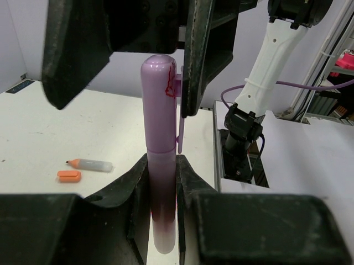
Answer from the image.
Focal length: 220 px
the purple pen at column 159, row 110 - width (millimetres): 14
